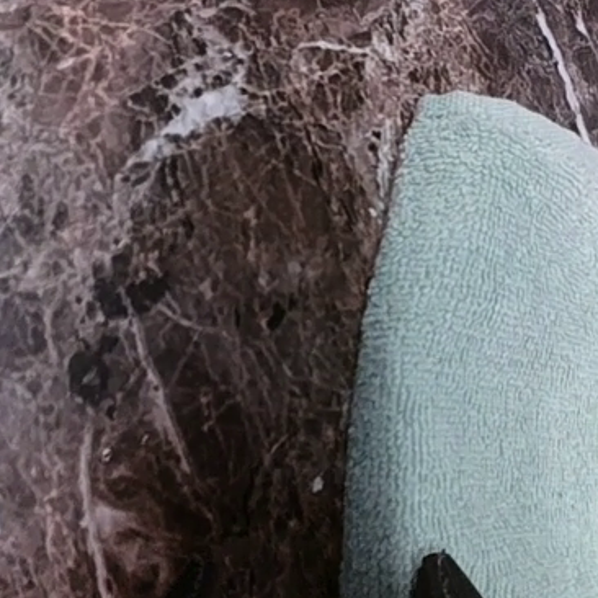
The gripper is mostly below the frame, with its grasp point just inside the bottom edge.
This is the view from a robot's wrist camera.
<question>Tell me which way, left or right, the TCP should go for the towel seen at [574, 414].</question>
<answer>right</answer>
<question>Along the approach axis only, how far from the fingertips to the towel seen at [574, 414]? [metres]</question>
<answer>0.040 metres</answer>
